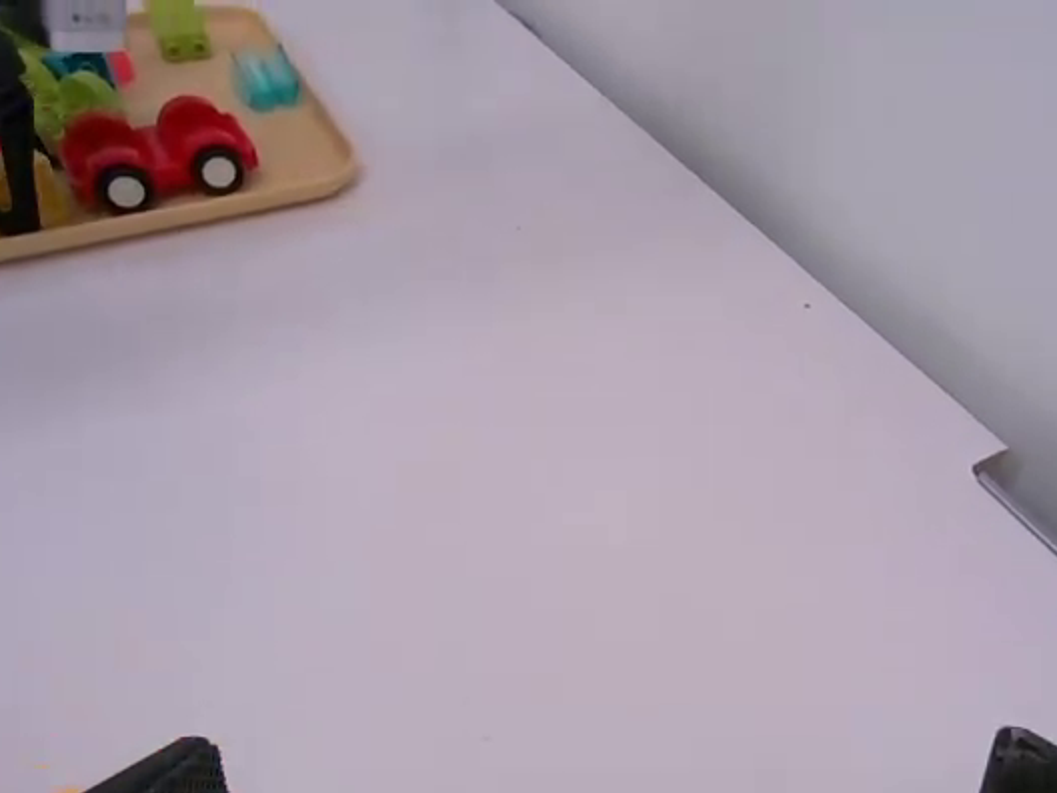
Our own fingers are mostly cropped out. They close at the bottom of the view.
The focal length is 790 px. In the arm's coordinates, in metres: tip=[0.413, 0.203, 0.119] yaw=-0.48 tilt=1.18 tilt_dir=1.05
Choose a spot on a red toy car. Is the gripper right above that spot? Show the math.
Red toy car: pixel (121, 165)
Going straight down, the gripper lands: below the image
Offset right in the image: about -0.238 m
Offset up in the image: about 0.356 m
Image right, in the arm's axes = (cos(yaw), sin(yaw)) = (cos(-0.48), sin(-0.48)) = (0.887, -0.462)
Image up, in the arm's axes = (-sin(yaw), cos(yaw)) = (0.462, 0.887)
Move = offset right * image right + offset up * image up = -0.238 * (0.887, -0.462) + 0.356 * (0.462, 0.887) = (-0.047, 0.426) m
New position = tip + move = (0.413, 0.203) + (-0.047, 0.426) = (0.366, 0.629) m
Distance to move = sqrt((-0.047)^2 + 0.426^2) = 0.429 m
Lined up (within 0.02 m)? 0.429 >= 0.02, so no
